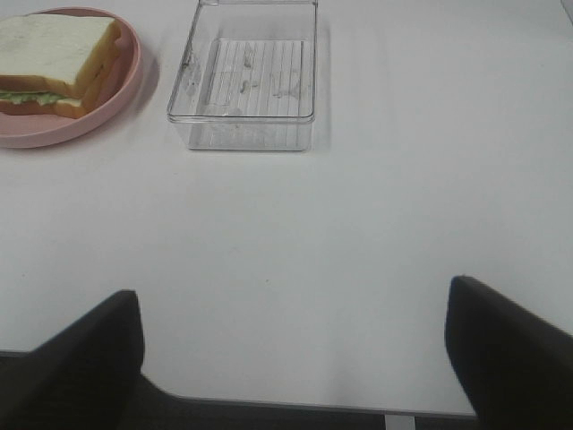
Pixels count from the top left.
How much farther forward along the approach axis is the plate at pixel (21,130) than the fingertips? 35.0 centimetres or so.
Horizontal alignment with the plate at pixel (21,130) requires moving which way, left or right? Should be left.
